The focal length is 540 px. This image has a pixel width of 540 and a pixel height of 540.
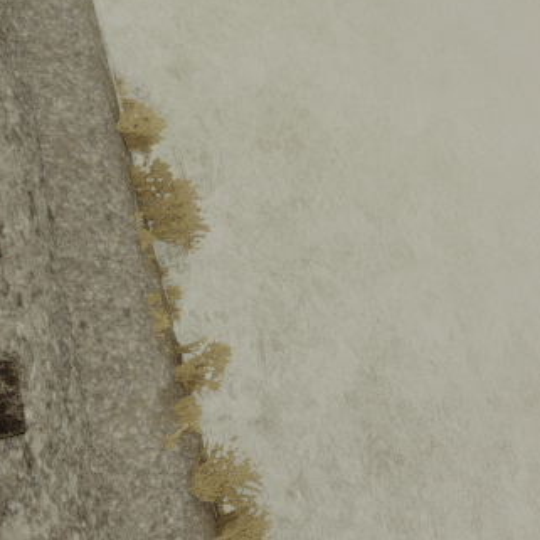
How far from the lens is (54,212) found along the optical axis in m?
4.98

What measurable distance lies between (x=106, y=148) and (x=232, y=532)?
13.2 feet

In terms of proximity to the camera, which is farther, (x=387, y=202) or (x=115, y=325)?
(x=387, y=202)

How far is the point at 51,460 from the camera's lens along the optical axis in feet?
13.3

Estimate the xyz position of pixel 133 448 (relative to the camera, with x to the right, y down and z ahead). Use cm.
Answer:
(-119, 153, 466)

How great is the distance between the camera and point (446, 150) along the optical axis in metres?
13.6

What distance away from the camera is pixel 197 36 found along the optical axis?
9.05 m

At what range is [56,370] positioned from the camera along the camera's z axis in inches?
172

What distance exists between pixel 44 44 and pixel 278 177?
424 centimetres

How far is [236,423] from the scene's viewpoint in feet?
21.1

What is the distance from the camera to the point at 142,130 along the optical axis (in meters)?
6.14

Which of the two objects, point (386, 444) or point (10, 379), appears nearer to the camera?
point (10, 379)

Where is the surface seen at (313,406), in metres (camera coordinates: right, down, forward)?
(0.58, 1.83, 7.33)

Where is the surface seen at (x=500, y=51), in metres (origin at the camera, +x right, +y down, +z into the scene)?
(8.56, -8.19, 20.14)

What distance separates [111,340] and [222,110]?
5.04 meters

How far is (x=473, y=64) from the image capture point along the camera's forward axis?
17564mm

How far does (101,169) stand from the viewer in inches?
217

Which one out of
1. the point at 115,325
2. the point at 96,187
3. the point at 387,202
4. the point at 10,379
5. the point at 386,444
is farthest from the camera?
the point at 387,202

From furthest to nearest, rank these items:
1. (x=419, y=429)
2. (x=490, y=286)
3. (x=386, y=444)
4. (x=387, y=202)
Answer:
1. (x=490, y=286)
2. (x=387, y=202)
3. (x=419, y=429)
4. (x=386, y=444)

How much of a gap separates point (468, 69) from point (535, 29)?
11427 mm

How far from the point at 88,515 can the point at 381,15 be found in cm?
1421

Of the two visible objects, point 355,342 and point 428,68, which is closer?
point 355,342

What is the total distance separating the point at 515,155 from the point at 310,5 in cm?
836
